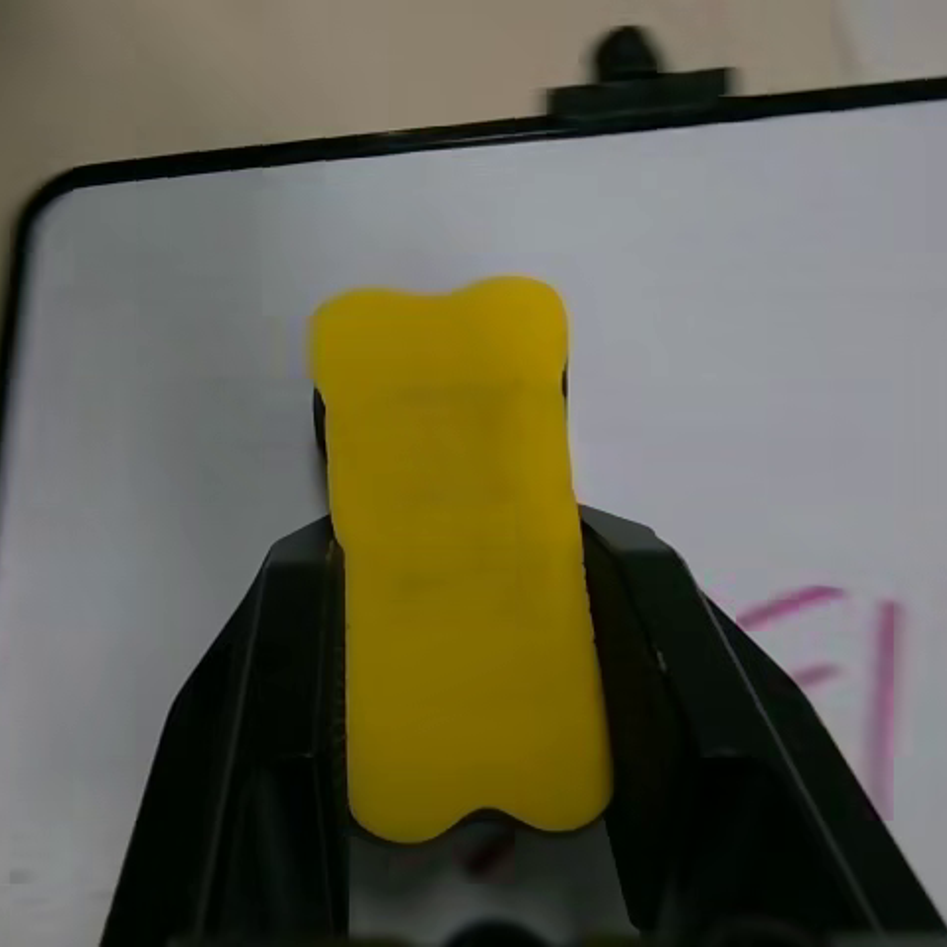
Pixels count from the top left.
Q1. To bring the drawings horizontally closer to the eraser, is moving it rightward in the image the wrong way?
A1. yes

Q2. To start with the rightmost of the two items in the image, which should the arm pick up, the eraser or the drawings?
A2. the drawings

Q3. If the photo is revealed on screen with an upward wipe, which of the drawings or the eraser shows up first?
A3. the drawings

